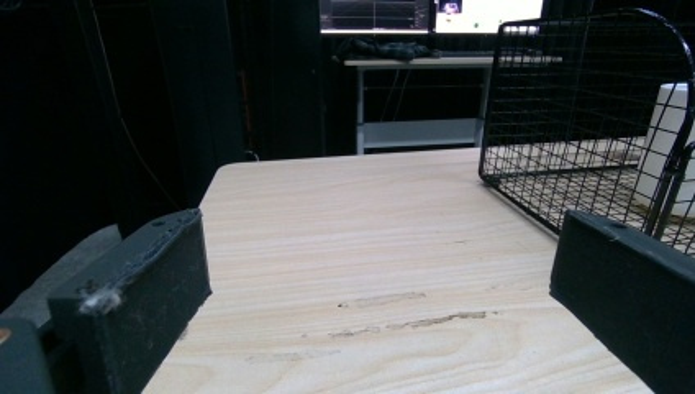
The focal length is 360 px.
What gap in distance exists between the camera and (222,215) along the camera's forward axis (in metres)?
0.343

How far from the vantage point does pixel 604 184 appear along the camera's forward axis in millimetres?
401

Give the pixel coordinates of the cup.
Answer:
(671, 140)

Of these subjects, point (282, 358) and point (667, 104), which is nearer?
point (282, 358)

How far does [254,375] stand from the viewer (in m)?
0.177

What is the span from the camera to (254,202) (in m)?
0.369

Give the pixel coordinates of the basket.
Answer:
[574,115]

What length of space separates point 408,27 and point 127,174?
1.729 meters

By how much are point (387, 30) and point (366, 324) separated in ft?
7.276

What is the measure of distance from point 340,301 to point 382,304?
2.7 centimetres

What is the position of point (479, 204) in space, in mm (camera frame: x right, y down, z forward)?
(133, 7, 359)

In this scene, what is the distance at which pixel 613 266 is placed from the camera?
0.067m

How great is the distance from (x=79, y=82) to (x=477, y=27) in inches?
80.41

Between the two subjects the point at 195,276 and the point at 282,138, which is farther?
the point at 282,138

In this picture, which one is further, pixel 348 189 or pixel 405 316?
pixel 348 189

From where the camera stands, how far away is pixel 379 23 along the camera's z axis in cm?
211.6

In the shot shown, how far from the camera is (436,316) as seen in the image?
21.3 centimetres

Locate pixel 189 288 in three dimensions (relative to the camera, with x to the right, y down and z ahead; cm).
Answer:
(-3.4, 2.0, 7.7)

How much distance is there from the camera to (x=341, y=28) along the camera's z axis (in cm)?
210.4
